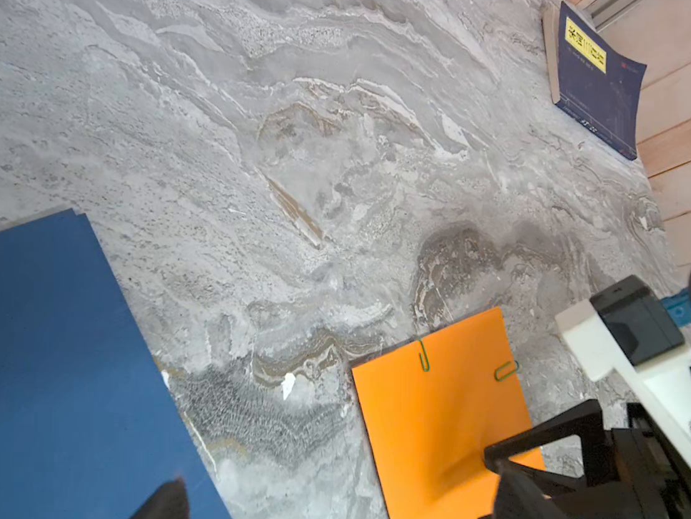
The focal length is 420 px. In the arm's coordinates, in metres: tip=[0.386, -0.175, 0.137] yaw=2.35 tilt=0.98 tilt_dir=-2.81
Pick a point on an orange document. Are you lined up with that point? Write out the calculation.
Orange document: at (435, 414)
Where the gripper would land if lowered straight down: (200, 463)
Gap right in the image ≈ 0.146 m
Gap up in the image ≈ 0.021 m
Image right, in the arm's axes = (cos(yaw), sin(yaw)) = (cos(2.35), sin(2.35)) = (-0.703, 0.711)
Image up, in the arm's axes = (-sin(yaw), cos(yaw)) = (-0.711, -0.703)
Move = gap right · image right + gap up · image up = 0.146 · (-0.703, 0.711) + 0.021 · (-0.711, -0.703) = (-0.118, 0.089) m
Target = tip + move = (0.386, -0.175) + (-0.118, 0.089) = (0.268, -0.086) m
Distance to move = √((-0.118)² + 0.089²) = 0.148 m
Lined up (within 0.02 m)? 0.148 ≥ 0.02, so no
